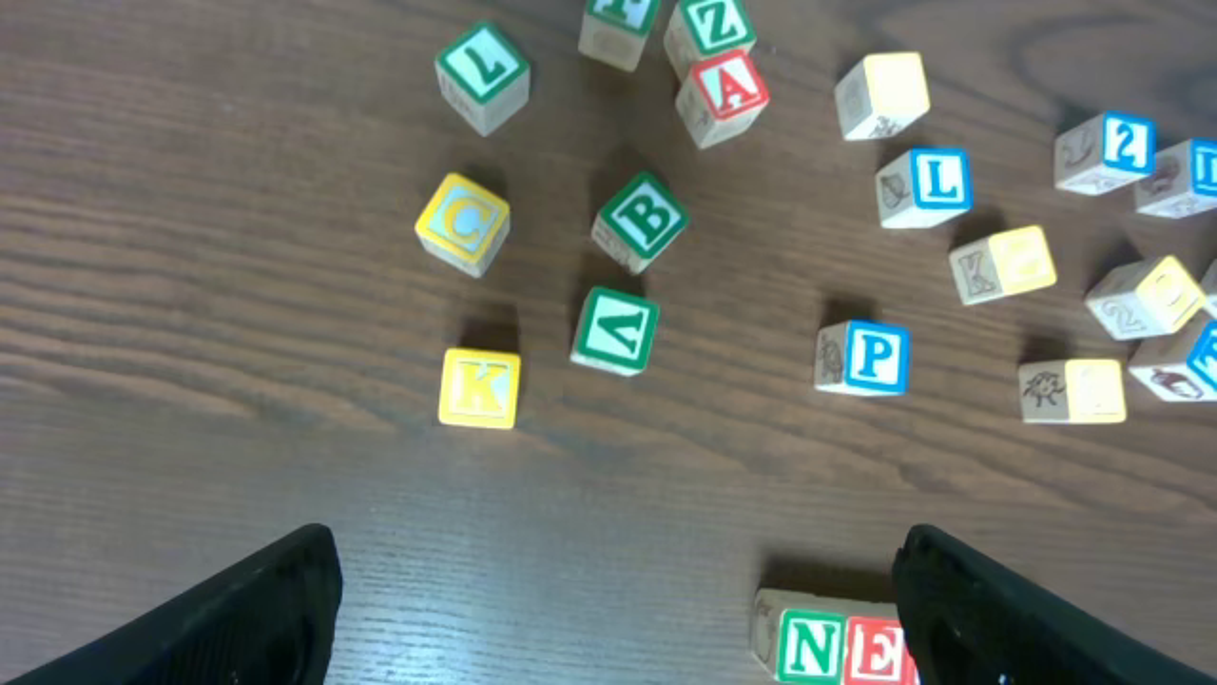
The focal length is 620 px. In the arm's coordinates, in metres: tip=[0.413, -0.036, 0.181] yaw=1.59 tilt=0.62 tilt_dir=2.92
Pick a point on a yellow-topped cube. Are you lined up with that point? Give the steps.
Yellow-topped cube: at (480, 387)
Where the gripper would land if lowered straight down: (539, 477)
Offset right in the image ≈ -0.026 m
Offset up in the image ≈ 0.039 m
Image right, in the arm's axes = (cos(yaw), sin(yaw)) = (cos(1.59), sin(1.59)) = (-0.019, 1.000)
Image up, in the arm's axes = (-sin(yaw), cos(yaw)) = (-1.000, -0.019)
Move = offset right × image right + offset up × image up = -0.026 × (-0.019, 1.000) + 0.039 × (-1.000, -0.019) = (-0.039, -0.027) m
Target = tip + move = (0.413, -0.036) + (-0.039, -0.027) = (0.374, -0.063) m
Length of the move = √((-0.039)² + (-0.027)²) = 0.047 m
Lined up (within 0.02 m)? 0.047 ≥ 0.02, so no
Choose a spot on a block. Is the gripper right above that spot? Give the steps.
Block: at (483, 69)
Where the gripper would land if lowered straight down: (539, 477)
Offset right in the image ≈ -0.030 m
Offset up in the image ≈ 0.175 m
Image right, in the arm's axes = (cos(yaw), sin(yaw)) = (cos(1.59), sin(1.59)) = (-0.019, 1.000)
Image up, in the arm's axes = (-sin(yaw), cos(yaw)) = (-1.000, -0.019)
Move = offset right × image right + offset up × image up = -0.030 × (-0.019, 1.000) + 0.175 × (-1.000, -0.019) = (-0.174, -0.033) m
Target = tip + move = (0.413, -0.036) + (-0.174, -0.033) = (0.239, -0.069) m
Length of the move = √((-0.174)² + (-0.033)²) = 0.177 m
Lined up (within 0.02 m)? 0.177 ≥ 0.02, so no
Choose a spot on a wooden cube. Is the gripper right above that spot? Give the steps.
Wooden cube: at (1105, 151)
Where the gripper would land if lowered straight down: (539, 477)
Offset right in the image ≈ 0.278 m
Offset up in the image ≈ 0.163 m
Image right, in the arm's axes = (cos(yaw), sin(yaw)) = (cos(1.59), sin(1.59)) = (-0.019, 1.000)
Image up, in the arm's axes = (-sin(yaw), cos(yaw)) = (-1.000, -0.019)
Move = offset right × image right + offset up × image up = 0.278 × (-0.019, 1.000) + 0.163 × (-1.000, -0.019) = (-0.168, 0.275) m
Target = tip + move = (0.413, -0.036) + (-0.168, 0.275) = (0.245, 0.239) m
Length of the move = √((-0.168)² + 0.275²) = 0.322 m
Lined up (within 0.02 m)? 0.322 ≥ 0.02, so no
